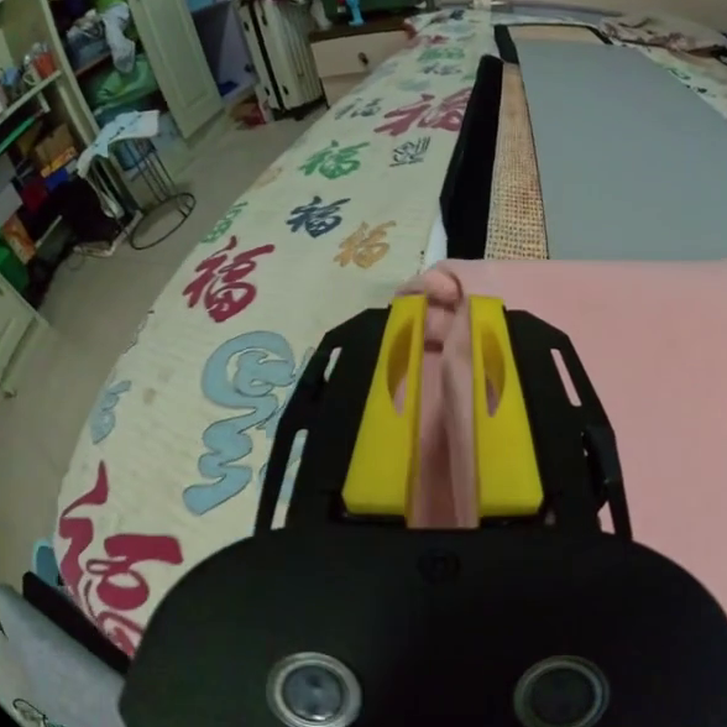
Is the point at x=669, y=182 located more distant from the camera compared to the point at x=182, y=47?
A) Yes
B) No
B
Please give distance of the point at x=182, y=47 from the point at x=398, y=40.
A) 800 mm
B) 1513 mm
B
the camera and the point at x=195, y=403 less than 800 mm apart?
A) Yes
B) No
A
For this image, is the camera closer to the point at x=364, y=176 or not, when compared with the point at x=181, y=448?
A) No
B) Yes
A
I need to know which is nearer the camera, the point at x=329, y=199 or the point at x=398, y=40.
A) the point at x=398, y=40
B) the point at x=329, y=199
B
